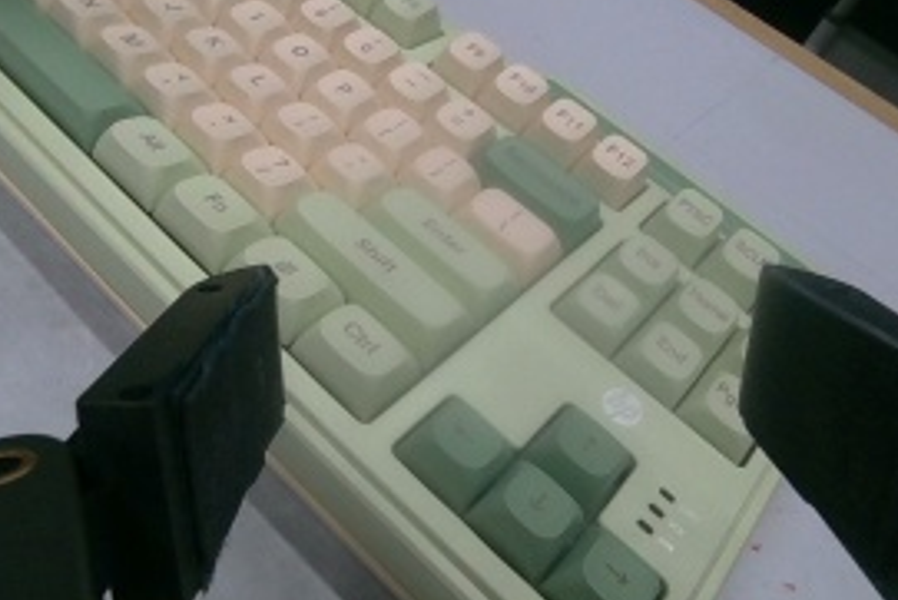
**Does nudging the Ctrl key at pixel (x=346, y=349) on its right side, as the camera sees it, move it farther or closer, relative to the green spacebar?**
Closer

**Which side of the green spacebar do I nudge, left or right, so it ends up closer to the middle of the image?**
Left

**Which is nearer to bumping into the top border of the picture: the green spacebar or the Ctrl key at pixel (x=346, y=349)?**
The green spacebar

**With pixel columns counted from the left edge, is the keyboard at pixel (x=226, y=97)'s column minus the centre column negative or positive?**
Negative

